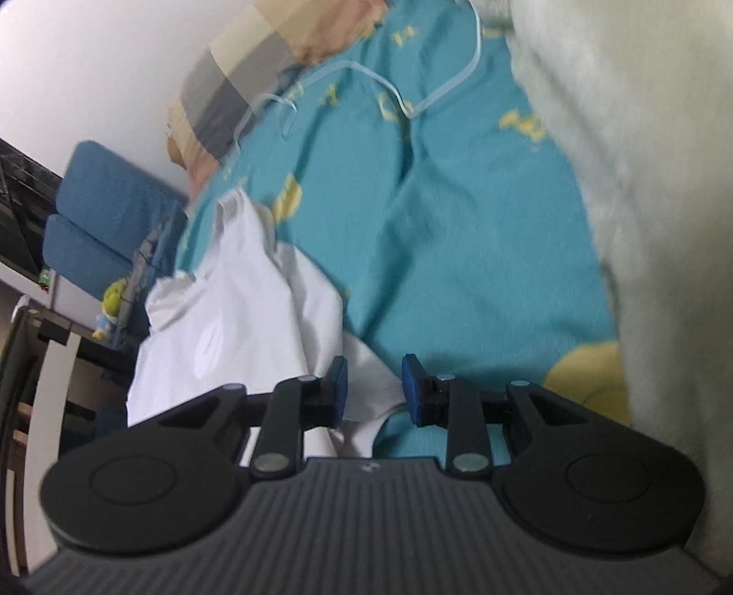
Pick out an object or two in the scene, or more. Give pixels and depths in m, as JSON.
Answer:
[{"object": "shirt", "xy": [238, 320], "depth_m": 0.287}]

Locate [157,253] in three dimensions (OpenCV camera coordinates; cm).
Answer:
(-67.7, -9.8, 91.5)

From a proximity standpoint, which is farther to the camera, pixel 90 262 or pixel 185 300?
pixel 90 262

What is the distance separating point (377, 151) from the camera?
307 mm

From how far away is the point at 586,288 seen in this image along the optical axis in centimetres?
14.1

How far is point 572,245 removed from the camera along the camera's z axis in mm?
154

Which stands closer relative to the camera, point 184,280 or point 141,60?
point 184,280

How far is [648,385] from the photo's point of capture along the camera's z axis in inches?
2.56

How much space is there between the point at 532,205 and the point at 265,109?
0.702 meters

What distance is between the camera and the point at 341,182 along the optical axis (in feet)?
1.042

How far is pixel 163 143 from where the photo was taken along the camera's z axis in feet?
3.295

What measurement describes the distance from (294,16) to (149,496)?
2.978 feet

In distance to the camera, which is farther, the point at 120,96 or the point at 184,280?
the point at 120,96

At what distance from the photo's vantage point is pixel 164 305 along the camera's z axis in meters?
0.456

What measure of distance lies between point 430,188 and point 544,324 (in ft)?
0.421

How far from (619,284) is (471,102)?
0.224 metres

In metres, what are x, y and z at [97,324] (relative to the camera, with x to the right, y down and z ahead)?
(-1.175, 0.171, 1.098)

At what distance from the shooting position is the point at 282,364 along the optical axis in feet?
0.668
